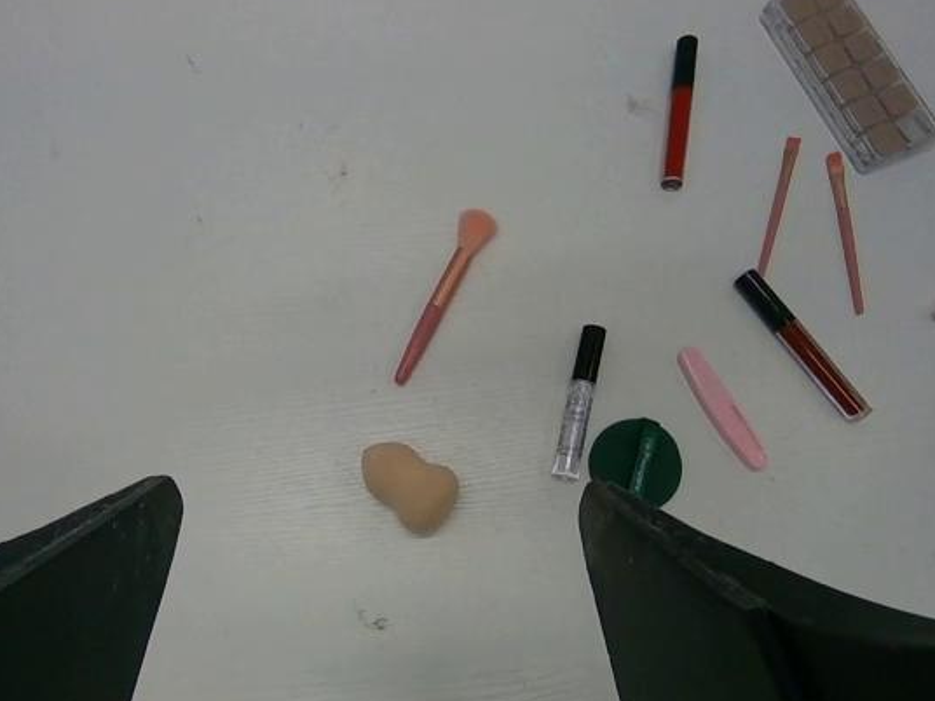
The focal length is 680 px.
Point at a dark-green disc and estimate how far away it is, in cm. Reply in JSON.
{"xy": [642, 459], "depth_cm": 37.2}
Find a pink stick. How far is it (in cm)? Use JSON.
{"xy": [721, 407], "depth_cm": 38.2}
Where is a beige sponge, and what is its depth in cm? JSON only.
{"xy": [412, 487], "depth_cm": 35.3}
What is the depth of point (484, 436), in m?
0.388
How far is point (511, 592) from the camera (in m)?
0.369
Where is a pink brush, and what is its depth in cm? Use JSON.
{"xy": [443, 293], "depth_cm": 40.0}
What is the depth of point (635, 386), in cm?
39.1
